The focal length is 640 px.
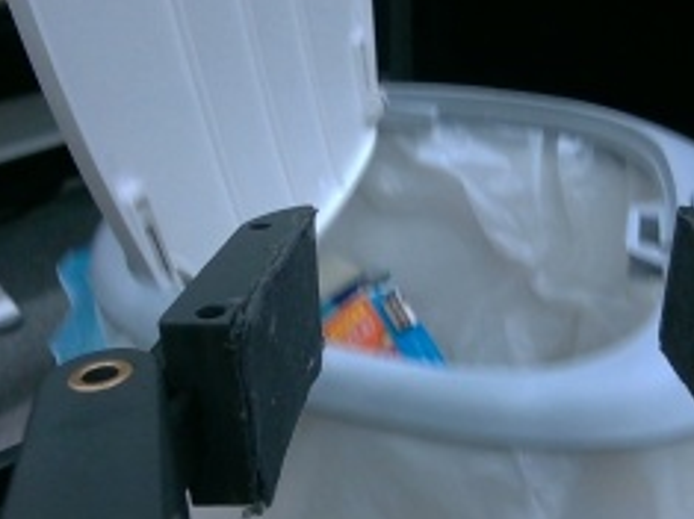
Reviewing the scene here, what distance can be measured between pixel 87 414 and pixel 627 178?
0.231 meters

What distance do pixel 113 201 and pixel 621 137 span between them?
0.189m

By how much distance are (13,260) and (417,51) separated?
48.93 inches

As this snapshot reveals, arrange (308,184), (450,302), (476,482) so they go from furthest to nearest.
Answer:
1. (450,302)
2. (308,184)
3. (476,482)

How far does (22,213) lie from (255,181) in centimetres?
214.9

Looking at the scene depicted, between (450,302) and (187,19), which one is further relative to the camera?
(450,302)

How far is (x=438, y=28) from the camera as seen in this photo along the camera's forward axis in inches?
60.96

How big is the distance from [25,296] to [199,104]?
5.734 feet

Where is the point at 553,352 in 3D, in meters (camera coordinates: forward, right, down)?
(0.308, 0.103, 0.047)

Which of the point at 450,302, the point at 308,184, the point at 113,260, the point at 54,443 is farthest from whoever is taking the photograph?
the point at 450,302

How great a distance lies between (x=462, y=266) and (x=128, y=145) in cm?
18.4

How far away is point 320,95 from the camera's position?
253mm

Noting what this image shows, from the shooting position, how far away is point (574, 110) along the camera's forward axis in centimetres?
26.1

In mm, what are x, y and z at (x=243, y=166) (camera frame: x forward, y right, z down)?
(212, -32, -30)

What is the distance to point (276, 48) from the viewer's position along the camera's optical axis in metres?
0.224

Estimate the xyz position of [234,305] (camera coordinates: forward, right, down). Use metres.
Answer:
(0.081, -0.013, 0.006)

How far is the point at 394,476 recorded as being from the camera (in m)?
0.150

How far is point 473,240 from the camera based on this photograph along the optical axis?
0.976 feet

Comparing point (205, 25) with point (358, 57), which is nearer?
point (205, 25)

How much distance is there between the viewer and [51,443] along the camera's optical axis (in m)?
0.068

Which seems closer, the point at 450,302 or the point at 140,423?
the point at 140,423

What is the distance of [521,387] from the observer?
5.25 inches

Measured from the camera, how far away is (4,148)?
189.1 centimetres
